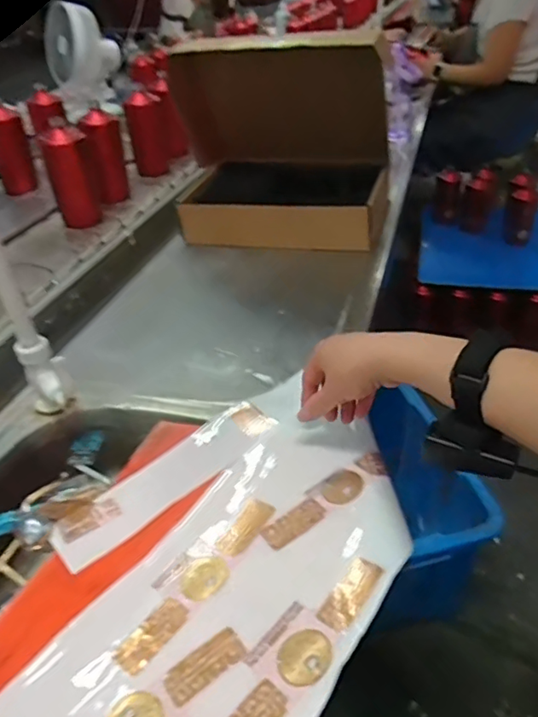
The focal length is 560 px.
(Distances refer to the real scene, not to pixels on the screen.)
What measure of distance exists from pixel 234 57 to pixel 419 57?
1349 mm

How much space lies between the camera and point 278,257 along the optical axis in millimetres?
1004

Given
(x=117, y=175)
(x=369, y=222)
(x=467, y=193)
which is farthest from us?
(x=467, y=193)

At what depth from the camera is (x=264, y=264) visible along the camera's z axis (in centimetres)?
100.1

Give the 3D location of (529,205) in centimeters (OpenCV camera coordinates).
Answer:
(80.5, -47.3, 170.3)

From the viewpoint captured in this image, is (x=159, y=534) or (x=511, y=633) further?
(x=511, y=633)

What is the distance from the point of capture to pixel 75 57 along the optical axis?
5.819 feet

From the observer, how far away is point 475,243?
178.0 cm

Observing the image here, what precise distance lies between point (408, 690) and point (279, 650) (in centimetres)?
73.0

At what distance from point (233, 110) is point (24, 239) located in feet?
1.502

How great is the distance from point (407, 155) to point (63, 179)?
0.886 meters

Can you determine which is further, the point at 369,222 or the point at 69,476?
the point at 369,222

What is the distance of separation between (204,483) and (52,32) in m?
1.781

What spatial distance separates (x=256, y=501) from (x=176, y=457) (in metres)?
0.115

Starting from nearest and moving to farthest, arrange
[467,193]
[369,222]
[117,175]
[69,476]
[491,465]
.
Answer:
[491,465] → [69,476] → [369,222] → [117,175] → [467,193]

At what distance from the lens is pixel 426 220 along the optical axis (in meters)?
1.846

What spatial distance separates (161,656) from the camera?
1.378 ft

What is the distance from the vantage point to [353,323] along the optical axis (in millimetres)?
761

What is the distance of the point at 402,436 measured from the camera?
3.823ft

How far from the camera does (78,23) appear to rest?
5.647 feet

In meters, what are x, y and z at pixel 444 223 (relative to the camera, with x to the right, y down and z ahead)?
(0.578, -0.443, 1.824)

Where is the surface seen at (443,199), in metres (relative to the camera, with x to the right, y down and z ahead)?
(0.580, -0.529, 1.838)
